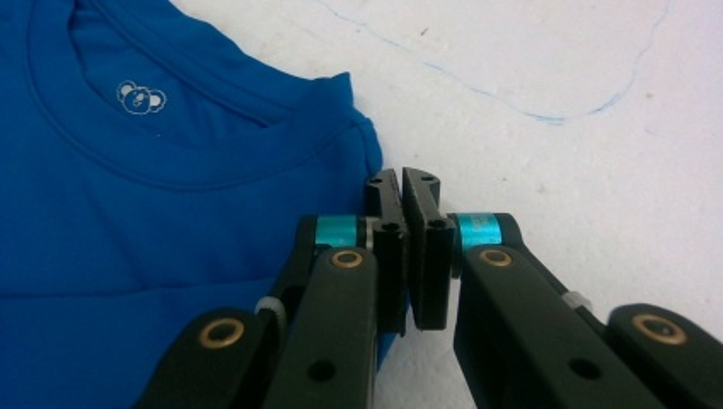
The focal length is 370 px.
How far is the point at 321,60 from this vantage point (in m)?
0.14

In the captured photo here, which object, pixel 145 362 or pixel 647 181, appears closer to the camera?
pixel 145 362

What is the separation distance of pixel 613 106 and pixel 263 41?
13.2 centimetres

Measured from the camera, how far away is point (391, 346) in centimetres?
10.1

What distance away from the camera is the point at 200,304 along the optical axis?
9.5 centimetres

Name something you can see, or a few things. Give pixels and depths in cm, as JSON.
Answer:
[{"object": "small white bear logo", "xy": [140, 97], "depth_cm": 12.5}]

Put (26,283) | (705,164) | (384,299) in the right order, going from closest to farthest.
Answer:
1. (384,299)
2. (26,283)
3. (705,164)

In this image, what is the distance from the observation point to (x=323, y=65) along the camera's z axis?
13.8 cm

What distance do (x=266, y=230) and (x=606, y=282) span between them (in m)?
0.10

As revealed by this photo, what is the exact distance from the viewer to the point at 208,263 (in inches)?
4.14

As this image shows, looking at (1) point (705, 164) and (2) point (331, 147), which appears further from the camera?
(1) point (705, 164)

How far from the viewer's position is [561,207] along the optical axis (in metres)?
0.12

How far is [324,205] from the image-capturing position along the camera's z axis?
102mm

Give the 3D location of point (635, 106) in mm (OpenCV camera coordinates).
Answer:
(100, -36, 134)

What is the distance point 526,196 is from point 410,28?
80mm

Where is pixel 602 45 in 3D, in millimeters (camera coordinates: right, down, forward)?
(96, -63, 145)

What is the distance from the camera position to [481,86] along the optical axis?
136 millimetres

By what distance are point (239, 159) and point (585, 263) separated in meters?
0.11
